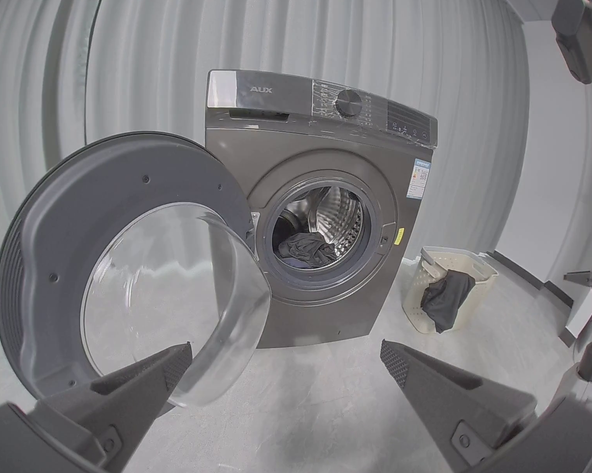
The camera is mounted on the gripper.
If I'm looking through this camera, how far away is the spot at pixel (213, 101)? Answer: Approx. 33.5 cm
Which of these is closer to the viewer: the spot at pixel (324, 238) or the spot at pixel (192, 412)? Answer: The spot at pixel (192, 412)
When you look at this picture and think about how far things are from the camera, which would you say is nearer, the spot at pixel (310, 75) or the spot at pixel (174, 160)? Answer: The spot at pixel (174, 160)
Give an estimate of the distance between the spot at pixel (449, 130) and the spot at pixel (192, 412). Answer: Approx. 197.6 cm
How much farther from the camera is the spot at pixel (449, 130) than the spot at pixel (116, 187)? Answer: Approx. 95.4 cm
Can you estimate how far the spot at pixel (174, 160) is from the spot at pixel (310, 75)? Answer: Approx. 90.9 cm
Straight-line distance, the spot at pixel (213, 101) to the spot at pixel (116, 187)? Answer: Approx. 29.3 cm
